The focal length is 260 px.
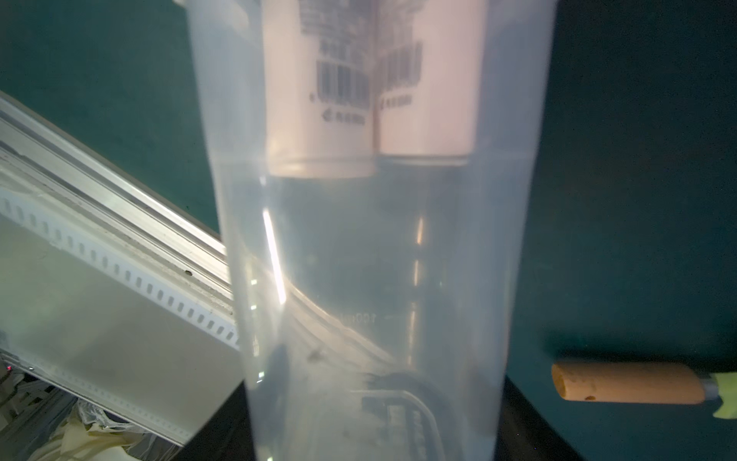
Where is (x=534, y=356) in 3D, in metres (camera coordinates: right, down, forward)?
(0.131, 0.104, 0.204)

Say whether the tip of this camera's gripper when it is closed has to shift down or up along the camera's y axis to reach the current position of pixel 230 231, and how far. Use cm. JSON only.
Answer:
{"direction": "up", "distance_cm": 4.1}

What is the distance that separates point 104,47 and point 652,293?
35.5 cm

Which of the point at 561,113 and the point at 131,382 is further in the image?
the point at 131,382

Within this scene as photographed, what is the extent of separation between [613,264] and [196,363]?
412mm

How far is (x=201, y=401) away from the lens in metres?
0.367

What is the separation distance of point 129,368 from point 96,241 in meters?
0.225

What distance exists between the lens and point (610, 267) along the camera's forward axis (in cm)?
15.6

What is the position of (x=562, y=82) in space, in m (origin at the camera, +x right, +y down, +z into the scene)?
(0.087, -0.056, 0.117)

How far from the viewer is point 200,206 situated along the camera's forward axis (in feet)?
0.635

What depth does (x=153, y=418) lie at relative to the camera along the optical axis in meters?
0.432

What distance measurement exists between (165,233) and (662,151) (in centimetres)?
32.7

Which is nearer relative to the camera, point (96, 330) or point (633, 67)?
point (633, 67)

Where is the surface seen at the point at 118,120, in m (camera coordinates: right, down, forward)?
(-0.166, -0.059, 0.171)

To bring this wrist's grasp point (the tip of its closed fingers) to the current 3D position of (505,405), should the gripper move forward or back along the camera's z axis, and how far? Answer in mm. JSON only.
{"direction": "back", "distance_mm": 28}

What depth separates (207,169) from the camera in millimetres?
176

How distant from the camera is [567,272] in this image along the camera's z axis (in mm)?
163

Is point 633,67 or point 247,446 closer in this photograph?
point 247,446

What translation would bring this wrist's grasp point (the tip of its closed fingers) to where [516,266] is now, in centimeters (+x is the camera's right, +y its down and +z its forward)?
(9.4, -2.0, 7.0)

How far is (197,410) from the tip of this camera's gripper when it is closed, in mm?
444

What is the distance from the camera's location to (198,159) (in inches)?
6.84

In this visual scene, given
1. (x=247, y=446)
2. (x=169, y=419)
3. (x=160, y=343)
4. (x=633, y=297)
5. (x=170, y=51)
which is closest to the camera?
(x=247, y=446)

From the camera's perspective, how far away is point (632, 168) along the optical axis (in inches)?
5.06

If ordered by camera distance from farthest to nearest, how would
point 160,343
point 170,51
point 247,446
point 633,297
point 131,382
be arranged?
point 131,382 → point 160,343 → point 633,297 → point 170,51 → point 247,446

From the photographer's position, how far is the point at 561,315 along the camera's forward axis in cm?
18.0

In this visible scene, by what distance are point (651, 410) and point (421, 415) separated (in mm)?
219

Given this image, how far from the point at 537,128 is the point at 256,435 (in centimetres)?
16.1
